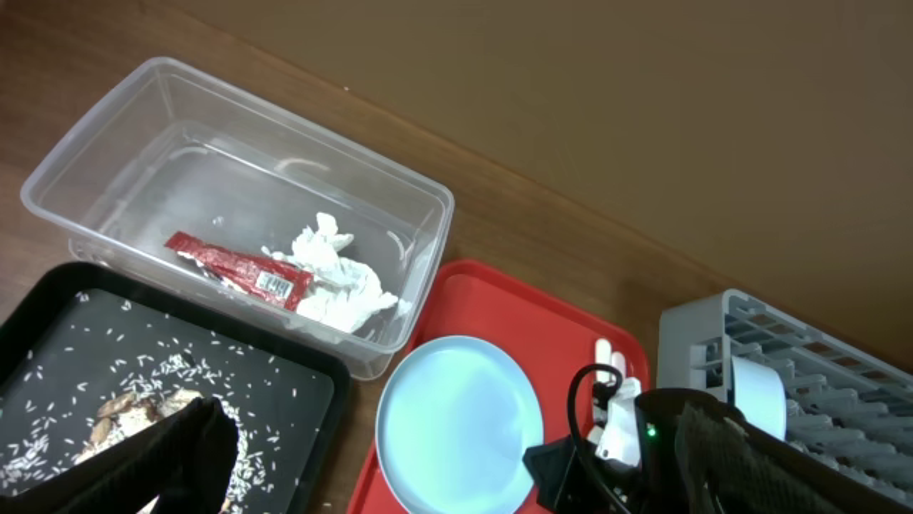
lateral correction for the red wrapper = left by 182mm
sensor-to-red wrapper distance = 443mm
